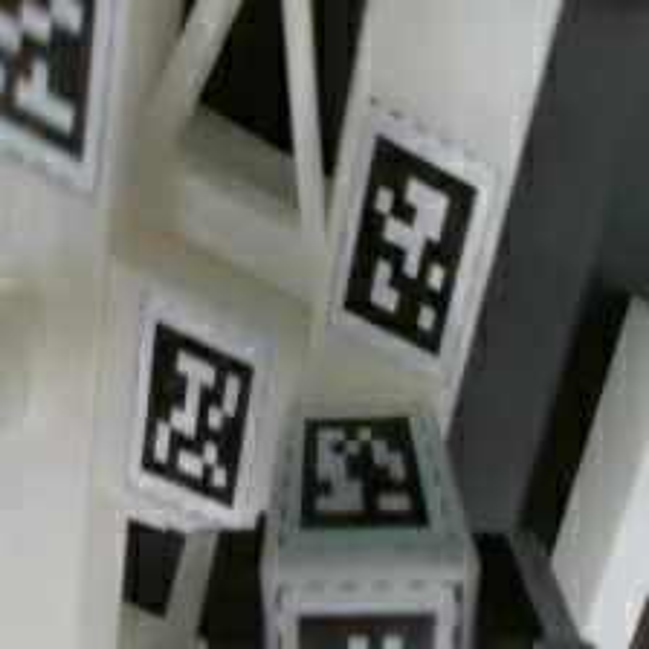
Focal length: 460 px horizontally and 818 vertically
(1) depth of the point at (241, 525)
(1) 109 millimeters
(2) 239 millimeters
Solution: 1
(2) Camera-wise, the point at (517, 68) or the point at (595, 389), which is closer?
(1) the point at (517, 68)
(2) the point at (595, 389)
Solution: 1
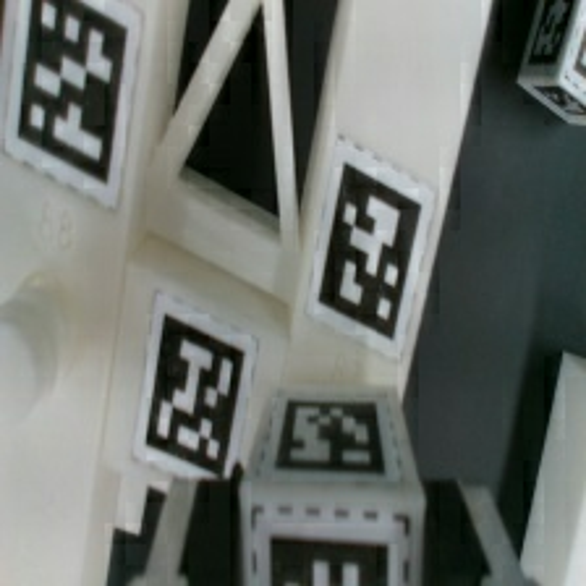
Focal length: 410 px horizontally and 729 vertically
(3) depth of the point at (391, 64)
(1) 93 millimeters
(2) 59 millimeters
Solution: 1
